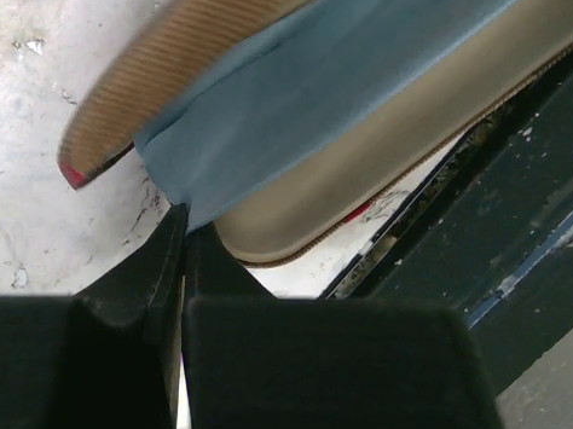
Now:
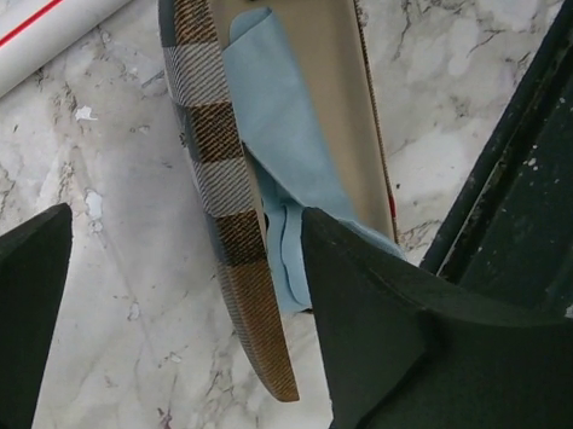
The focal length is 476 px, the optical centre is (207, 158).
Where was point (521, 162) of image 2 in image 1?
[515, 132]
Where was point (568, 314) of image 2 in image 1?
[502, 286]
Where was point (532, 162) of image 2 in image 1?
[527, 132]
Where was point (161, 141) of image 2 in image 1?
[61, 65]
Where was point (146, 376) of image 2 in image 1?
hidden
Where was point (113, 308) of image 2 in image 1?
out of view
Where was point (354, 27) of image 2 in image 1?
moved
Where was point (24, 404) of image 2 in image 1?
on the gripper
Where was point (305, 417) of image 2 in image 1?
hidden
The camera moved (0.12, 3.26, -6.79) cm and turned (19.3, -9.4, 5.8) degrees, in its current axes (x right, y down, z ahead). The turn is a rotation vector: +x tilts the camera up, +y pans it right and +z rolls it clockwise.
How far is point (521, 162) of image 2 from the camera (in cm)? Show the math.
In image 1: (515, 132)
Lens distortion: small
Without the rotation = (515, 132) rotated by (-19.3, 9.4, -5.8) degrees = (656, 262)
Disparity in x = 656 - 521 = 135 px
Pixels from centre = 656 - 207 = 449 px
Depth = (focal length * move right - pixels from centre * move ahead) / disparity = (476 * 0.12 - 449 * (-6.79)) / 135 = (57.12 - (-3048.71)) / 135 = 3105.83 / 135 = 23.0 cm
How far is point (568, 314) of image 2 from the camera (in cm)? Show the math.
In image 1: (502, 286)
Lens distortion: too large to triangulate
Estimated depth ~ 23.6 cm
